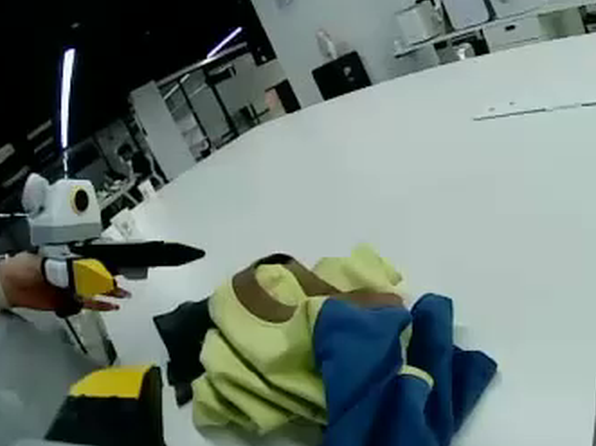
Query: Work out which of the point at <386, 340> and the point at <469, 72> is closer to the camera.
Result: the point at <386, 340>
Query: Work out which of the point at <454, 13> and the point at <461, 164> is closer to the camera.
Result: the point at <461, 164>
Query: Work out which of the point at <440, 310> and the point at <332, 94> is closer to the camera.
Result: the point at <440, 310>
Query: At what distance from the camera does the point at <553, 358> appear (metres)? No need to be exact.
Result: 0.16 metres
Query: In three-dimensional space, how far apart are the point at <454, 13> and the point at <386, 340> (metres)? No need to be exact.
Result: 2.50 metres
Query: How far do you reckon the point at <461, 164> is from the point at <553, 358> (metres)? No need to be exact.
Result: 0.30 metres
